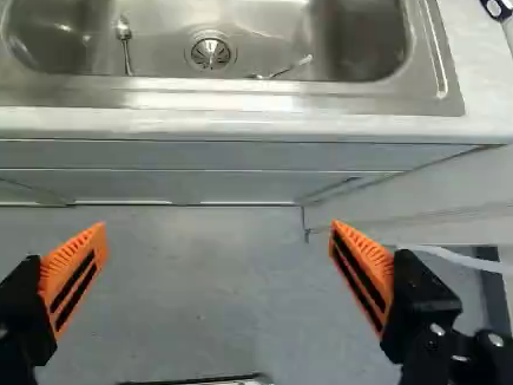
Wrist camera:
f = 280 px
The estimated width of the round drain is 94mm.
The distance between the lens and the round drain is 608mm.
